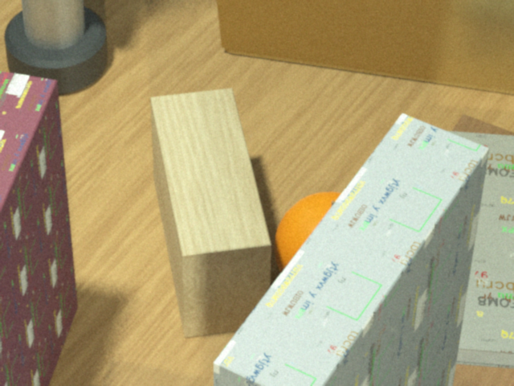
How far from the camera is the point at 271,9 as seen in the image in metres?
1.376

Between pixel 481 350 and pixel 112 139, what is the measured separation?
34.2cm

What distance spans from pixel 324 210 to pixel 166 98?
147mm

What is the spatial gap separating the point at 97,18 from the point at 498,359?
432mm

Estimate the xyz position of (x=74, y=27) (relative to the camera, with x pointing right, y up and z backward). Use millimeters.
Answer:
(-142, 128, -1388)

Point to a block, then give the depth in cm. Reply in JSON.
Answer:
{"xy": [209, 210], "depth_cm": 121.0}

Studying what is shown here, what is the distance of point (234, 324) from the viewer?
4.079 feet

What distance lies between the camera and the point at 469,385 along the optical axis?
3.996 ft

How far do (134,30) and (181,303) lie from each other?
1.026 ft

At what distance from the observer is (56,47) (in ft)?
4.573

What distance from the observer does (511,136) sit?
53.54 inches

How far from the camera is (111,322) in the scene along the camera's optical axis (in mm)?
1253

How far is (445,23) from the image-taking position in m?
1.348

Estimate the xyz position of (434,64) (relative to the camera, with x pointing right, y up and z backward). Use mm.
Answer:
(139, 100, -1401)

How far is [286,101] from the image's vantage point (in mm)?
1409

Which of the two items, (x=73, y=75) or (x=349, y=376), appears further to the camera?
(x=73, y=75)

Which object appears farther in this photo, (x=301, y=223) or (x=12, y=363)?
(x=301, y=223)
